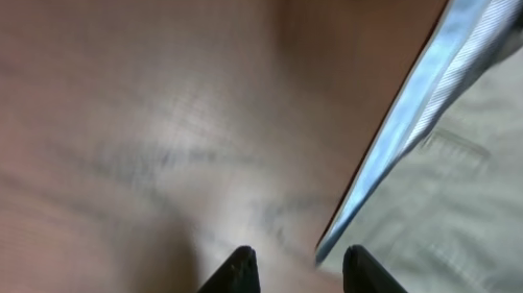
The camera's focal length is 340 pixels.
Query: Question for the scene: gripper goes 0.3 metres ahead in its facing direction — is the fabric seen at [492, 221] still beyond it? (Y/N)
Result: N.
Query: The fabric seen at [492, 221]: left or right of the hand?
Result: right
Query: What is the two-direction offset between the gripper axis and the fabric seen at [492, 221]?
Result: Right by 0.140 metres, down by 0.087 metres.
